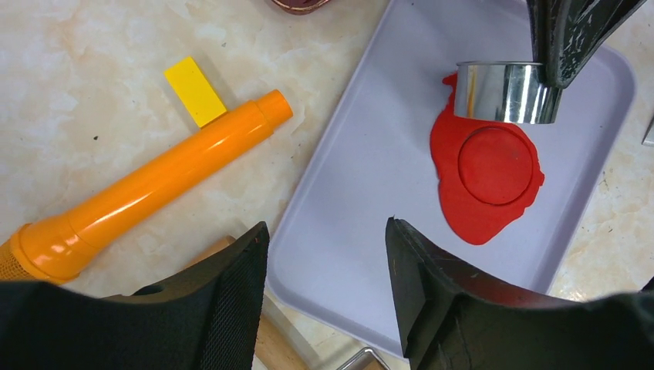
Operator: Should the robot shift its gripper right or left to close the space between the gripper and the yellow block at column 198, row 96?
[a] left
[b] right
Robot: [a] left
Operator: Keeping the gripper still, would the orange cylinder need to go left to be in line with it?
[a] No
[b] Yes
Robot: [a] No
Operator: Tell me if the wooden rolling pin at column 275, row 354 is on the left or right side of the fingertips as seen in the image.
[a] left
[b] right
Robot: [a] left
Operator: Which way does the wooden rolling pin have to go in the picture to reach the yellow block at column 198, row 96? Up or down?
[a] down
[b] up
Robot: [b] up
